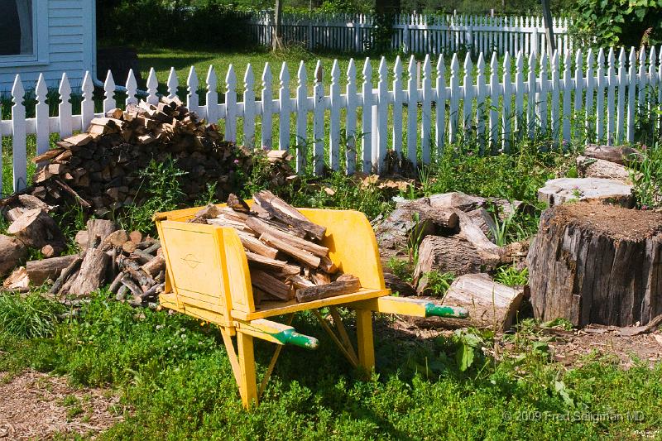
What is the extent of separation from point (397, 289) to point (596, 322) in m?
1.25

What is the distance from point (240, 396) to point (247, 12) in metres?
24.8

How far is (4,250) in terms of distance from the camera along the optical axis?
6.08m

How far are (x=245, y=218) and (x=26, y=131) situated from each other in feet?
9.53

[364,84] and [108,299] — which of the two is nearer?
[108,299]

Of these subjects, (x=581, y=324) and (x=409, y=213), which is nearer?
(x=581, y=324)

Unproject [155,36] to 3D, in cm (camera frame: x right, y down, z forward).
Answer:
(-561, -587, 2780)

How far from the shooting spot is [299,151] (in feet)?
26.4

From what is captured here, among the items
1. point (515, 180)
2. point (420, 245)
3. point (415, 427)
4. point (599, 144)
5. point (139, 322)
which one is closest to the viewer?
point (415, 427)

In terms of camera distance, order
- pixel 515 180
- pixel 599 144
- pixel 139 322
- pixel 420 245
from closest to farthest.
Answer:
pixel 139 322, pixel 420 245, pixel 515 180, pixel 599 144

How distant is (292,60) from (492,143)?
14490 mm

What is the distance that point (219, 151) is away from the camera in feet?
23.6

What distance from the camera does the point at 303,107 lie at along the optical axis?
829 centimetres

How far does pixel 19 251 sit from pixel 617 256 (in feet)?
13.1

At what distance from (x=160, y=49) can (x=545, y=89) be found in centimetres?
1838

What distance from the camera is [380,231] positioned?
6.57m

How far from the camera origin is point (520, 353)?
487 cm

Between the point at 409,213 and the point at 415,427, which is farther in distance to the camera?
the point at 409,213

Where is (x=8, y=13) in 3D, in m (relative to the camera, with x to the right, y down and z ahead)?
(-5.03, -3.23, 13.59)

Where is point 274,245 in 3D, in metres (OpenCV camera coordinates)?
(-0.30, 0.13, 4.61)

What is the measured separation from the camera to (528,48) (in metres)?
21.6

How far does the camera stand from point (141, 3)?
2975 cm

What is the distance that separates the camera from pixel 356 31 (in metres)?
25.5
